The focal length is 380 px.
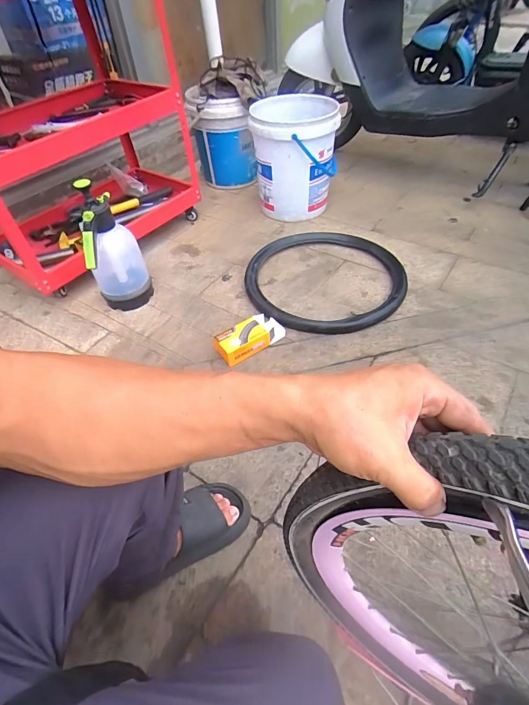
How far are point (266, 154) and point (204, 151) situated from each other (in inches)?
14.42

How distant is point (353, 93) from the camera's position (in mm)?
1466

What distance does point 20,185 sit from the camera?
1.160 meters

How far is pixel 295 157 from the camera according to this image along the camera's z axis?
1178mm

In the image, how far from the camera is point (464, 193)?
1.457 meters

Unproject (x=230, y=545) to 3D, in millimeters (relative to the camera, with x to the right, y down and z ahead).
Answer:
(-58, 337, 655)

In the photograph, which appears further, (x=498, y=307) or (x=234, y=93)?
(x=234, y=93)

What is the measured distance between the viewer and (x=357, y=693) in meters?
0.513

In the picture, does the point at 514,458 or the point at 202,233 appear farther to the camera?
the point at 202,233

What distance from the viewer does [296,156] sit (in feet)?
3.869

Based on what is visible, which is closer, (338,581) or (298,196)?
(338,581)

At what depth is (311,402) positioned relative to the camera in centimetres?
22.9

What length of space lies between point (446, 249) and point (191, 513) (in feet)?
3.530

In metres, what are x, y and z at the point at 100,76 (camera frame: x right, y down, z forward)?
(-0.516, -0.866, 1.179)

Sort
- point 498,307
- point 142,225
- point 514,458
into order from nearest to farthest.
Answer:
point 514,458, point 498,307, point 142,225

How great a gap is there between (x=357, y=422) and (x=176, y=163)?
1759 millimetres

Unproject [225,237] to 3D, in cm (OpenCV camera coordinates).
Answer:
(-13.6, -40.0, 130.1)

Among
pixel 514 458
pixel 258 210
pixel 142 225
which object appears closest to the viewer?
pixel 514 458

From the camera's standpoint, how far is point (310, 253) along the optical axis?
122.7cm

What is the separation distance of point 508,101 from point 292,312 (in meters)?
0.990

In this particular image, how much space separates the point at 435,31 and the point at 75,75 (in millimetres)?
1823

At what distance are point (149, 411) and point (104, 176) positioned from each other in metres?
1.343

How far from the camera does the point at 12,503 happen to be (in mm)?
311
